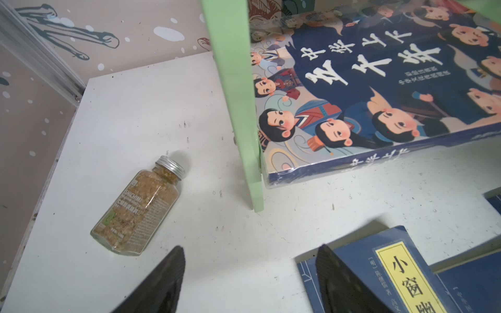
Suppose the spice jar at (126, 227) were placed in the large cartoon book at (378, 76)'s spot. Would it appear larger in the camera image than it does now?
yes

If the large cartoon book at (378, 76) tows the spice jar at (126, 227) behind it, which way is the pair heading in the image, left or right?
right

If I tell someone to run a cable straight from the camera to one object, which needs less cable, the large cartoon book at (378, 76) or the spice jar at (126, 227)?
the large cartoon book

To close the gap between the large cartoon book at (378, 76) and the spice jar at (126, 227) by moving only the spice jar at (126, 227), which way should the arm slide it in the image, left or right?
right

